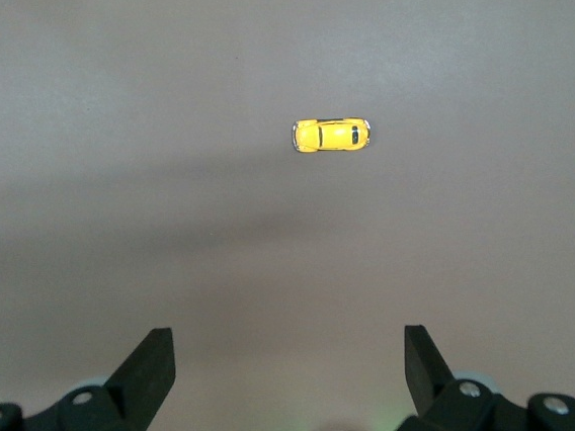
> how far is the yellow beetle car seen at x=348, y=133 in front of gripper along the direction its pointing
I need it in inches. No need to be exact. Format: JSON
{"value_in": 17}
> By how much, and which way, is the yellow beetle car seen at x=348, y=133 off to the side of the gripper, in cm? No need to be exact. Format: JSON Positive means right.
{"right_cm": 6}
